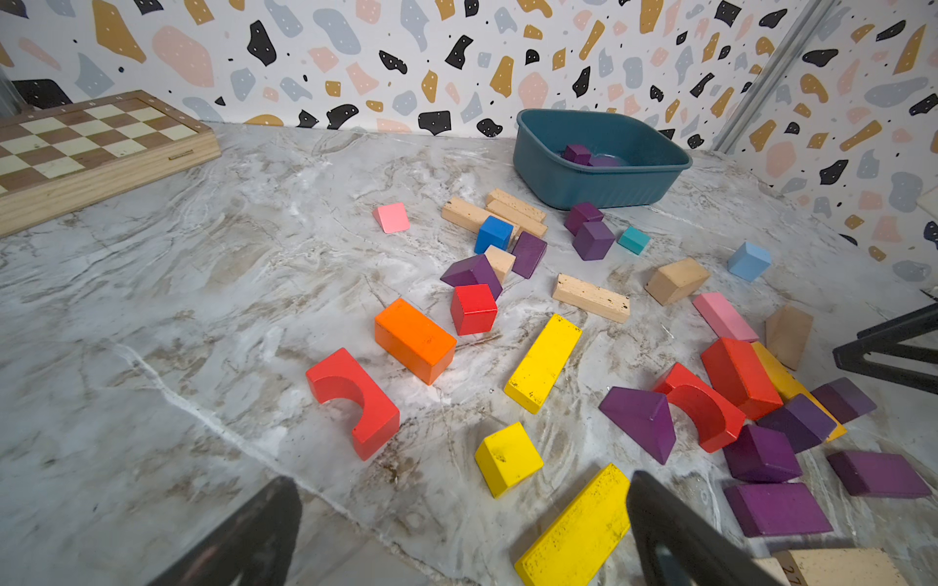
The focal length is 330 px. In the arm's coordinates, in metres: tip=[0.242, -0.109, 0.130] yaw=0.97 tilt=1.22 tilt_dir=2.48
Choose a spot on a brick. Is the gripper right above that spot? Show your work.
Brick: pixel (415, 340)
Spot straight below the gripper: (425, 554)
Error right in the image: about -0.019 m
Error up in the image: about 0.111 m
Image right, in the arm's axes = (cos(yaw), sin(yaw)) = (cos(0.97), sin(0.97)) = (0.565, 0.825)
Image up, in the arm's axes = (-sin(yaw), cos(yaw)) = (-0.825, 0.565)
Move = error right * image right + error up * image up = -0.019 * (0.565, 0.825) + 0.111 * (-0.825, 0.565) = (-0.102, 0.047) m
Goal = tip + move = (0.242, -0.109) + (-0.102, 0.047) = (0.140, -0.062) m
Distance to move = sqrt((-0.102)^2 + 0.047^2) = 0.112 m
Lined up (within 0.02 m)? 0.112 >= 0.02, so no
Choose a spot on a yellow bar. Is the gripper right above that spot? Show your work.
Yellow bar: pixel (535, 375)
Spot straight below the gripper: (425, 554)
Error right in the image: about 0.073 m
Error up in the image: about 0.104 m
Image right, in the arm's axes = (cos(yaw), sin(yaw)) = (cos(0.97), sin(0.97)) = (0.565, 0.825)
Image up, in the arm's axes = (-sin(yaw), cos(yaw)) = (-0.825, 0.565)
Move = error right * image right + error up * image up = 0.073 * (0.565, 0.825) + 0.104 * (-0.825, 0.565) = (-0.045, 0.119) m
Goal = tip + move = (0.242, -0.109) + (-0.045, 0.119) = (0.197, 0.010) m
Distance to move = sqrt((-0.045)^2 + 0.119^2) = 0.127 m
Lined up (within 0.02 m)? 0.127 >= 0.02, so no
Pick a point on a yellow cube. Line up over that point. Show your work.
Yellow cube: pixel (509, 460)
Spot straight below the gripper: (425, 554)
Error right in the image: about 0.043 m
Error up in the image: about 0.039 m
Image right, in the arm's axes = (cos(yaw), sin(yaw)) = (cos(0.97), sin(0.97)) = (0.565, 0.825)
Image up, in the arm's axes = (-sin(yaw), cos(yaw)) = (-0.825, 0.565)
Move = error right * image right + error up * image up = 0.043 * (0.565, 0.825) + 0.039 * (-0.825, 0.565) = (-0.008, 0.058) m
Goal = tip + move = (0.242, -0.109) + (-0.008, 0.058) = (0.234, -0.051) m
Distance to move = sqrt((-0.008)^2 + 0.058^2) = 0.059 m
Lined up already (within 0.02 m)? 0.059 >= 0.02, so no
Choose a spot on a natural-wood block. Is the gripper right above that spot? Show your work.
Natural-wood block: pixel (679, 277)
Spot straight below the gripper: (425, 554)
Error right in the image: about 0.242 m
Error up in the image: about 0.222 m
Image right, in the arm's axes = (cos(yaw), sin(yaw)) = (cos(0.97), sin(0.97)) = (0.565, 0.825)
Image up, in the arm's axes = (-sin(yaw), cos(yaw)) = (-0.825, 0.565)
Move = error right * image right + error up * image up = 0.242 * (0.565, 0.825) + 0.222 * (-0.825, 0.565) = (-0.046, 0.325) m
Goal = tip + move = (0.242, -0.109) + (-0.046, 0.325) = (0.196, 0.216) m
Distance to move = sqrt((-0.046)^2 + 0.325^2) = 0.328 m
Lined up (within 0.02 m)? 0.328 >= 0.02, so no
